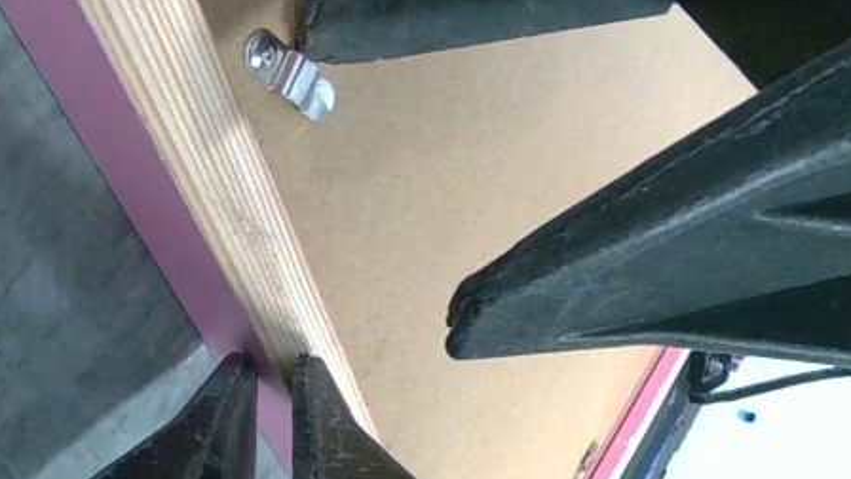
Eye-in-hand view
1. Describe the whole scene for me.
Dark gripper fingers reach in over a flat tan board bordered by a pale striped wood strip with a purple-pink outer face, and one pair of dark tips at the bottom straddles that strip. A small shiny metal tab is fixed to the board near the top. There's a grey surface on the left and a bright white area with a dark cable at the lower right.
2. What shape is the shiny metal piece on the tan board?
It's a short bent strip with rounded ends.
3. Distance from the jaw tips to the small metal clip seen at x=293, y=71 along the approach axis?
Approximately 31 millimeters.
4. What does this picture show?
A close-up of dark gripper fingers around a tan board with a wooden edge strip and a small metal tab on it.
